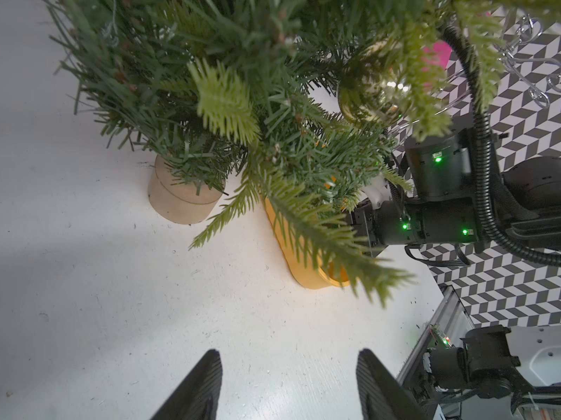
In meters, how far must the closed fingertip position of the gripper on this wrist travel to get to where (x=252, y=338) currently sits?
0.209

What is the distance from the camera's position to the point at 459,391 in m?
0.444

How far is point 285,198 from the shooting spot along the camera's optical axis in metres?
0.101

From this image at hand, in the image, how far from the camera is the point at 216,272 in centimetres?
28.8

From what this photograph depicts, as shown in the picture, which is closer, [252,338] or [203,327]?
[203,327]

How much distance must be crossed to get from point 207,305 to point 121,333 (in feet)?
0.280

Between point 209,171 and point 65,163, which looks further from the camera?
point 65,163

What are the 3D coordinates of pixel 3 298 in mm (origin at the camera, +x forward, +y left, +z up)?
(174, 217, -65)

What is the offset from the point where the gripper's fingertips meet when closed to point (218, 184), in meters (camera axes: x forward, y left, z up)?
(0.057, 0.037, 0.070)

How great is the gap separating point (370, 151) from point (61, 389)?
0.282 meters

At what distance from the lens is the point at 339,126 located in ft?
0.455

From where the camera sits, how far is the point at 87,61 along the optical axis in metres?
0.089

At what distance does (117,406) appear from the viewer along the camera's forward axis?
184mm

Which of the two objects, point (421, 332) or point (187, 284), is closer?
point (187, 284)

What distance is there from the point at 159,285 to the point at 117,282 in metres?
0.038

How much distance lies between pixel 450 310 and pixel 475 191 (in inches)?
21.22

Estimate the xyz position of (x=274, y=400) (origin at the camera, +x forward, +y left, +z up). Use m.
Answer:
(0.262, 0.008, -0.207)

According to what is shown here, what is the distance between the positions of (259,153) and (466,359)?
0.472 metres

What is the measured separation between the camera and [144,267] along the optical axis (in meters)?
0.241

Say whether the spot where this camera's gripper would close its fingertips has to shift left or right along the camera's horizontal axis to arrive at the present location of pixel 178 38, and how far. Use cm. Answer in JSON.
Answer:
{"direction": "left", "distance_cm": 3.3}

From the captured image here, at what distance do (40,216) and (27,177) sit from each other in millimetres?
40

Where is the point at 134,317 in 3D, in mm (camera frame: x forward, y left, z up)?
(218, 142, -98)

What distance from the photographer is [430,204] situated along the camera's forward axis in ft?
0.855

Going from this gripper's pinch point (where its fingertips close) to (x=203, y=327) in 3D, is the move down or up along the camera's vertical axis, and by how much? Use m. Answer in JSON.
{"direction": "down", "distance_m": 0.067}

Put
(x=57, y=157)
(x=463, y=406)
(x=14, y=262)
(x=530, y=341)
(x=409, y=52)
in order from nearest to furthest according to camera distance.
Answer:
(x=409, y=52) < (x=14, y=262) < (x=57, y=157) < (x=530, y=341) < (x=463, y=406)

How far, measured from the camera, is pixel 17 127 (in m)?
0.230

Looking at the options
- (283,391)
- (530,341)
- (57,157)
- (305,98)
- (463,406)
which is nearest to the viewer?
(305,98)
